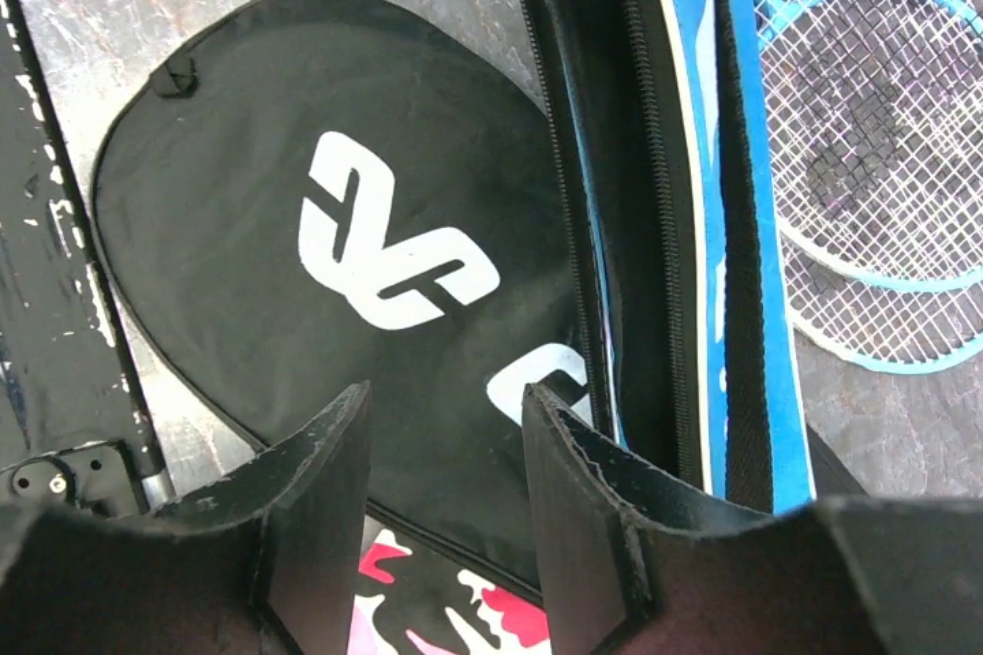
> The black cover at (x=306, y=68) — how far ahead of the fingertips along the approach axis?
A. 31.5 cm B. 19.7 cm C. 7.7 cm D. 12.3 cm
B. 19.7 cm
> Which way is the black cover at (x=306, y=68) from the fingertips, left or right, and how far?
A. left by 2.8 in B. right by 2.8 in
A. left by 2.8 in
